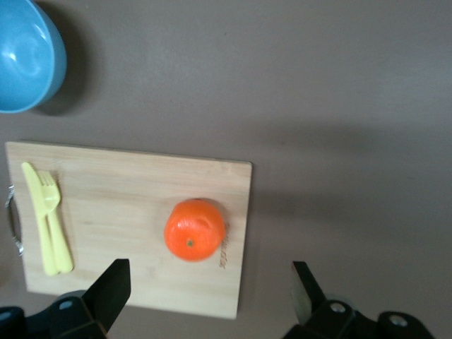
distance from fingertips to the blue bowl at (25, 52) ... 35.6 centimetres
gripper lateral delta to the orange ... left 2.8 centimetres
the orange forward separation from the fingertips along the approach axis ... 14.7 centimetres
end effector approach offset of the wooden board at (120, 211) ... 21.1 centimetres
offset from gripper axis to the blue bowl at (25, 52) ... left 23.7 centimetres, up 19.3 centimetres
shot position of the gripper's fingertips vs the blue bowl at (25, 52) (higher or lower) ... lower
